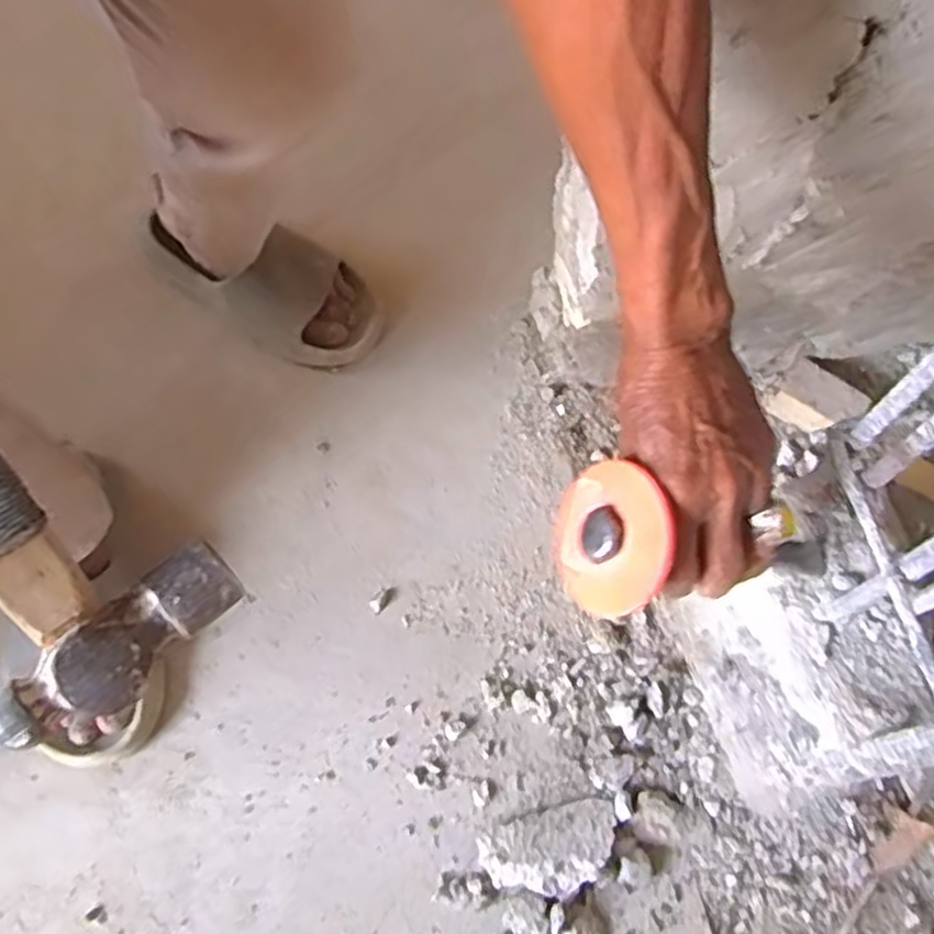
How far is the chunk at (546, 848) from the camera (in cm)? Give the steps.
Edges: (478, 862), (617, 824)
Actual size: about 11.3 cm
Size in pixels = sqrt((617 - 478)^2 + (862 - 824)^2) = 144 px
Focal length: about 810 px
Distance = focal length * actual size / size in pixels = 810 * 11.3 / 144 = 63.6 cm
